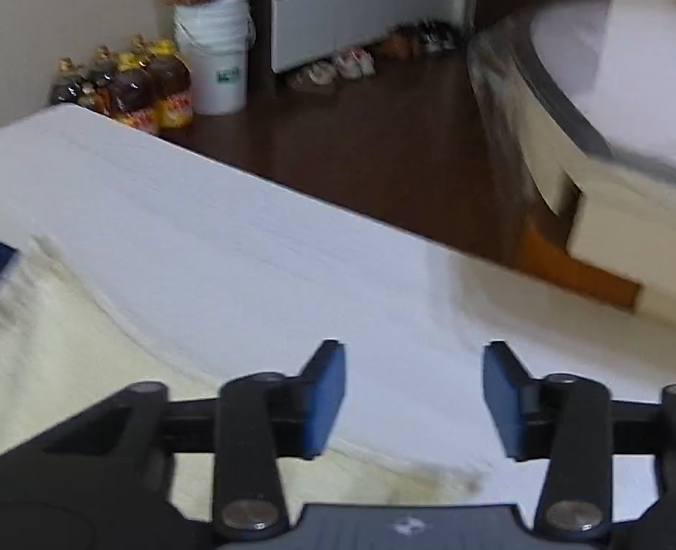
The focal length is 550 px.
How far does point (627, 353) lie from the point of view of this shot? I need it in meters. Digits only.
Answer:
0.256
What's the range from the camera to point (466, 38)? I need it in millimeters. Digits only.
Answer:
3001
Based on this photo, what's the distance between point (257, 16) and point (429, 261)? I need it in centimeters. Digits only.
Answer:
199.5
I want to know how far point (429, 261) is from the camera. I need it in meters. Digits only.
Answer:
0.320
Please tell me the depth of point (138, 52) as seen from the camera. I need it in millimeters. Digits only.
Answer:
1701
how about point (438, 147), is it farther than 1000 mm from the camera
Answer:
yes
